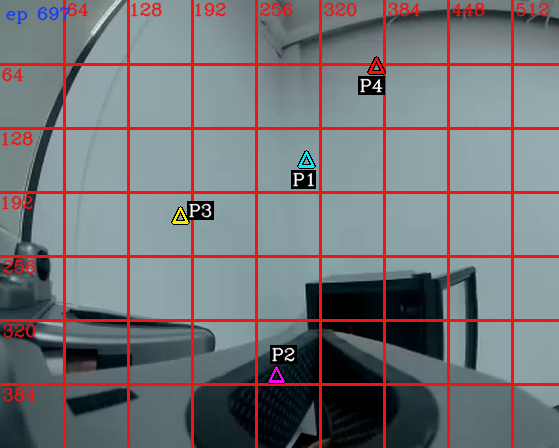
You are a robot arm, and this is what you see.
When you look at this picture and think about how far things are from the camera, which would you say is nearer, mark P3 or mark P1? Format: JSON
{"value": "mark P3"}

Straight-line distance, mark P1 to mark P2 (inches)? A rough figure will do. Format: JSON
{"value_in": 47}

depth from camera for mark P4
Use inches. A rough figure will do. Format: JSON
{"value_in": 40}

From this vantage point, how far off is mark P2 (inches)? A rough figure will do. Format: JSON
{"value_in": 2}

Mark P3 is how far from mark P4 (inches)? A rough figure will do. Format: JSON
{"value_in": 54}

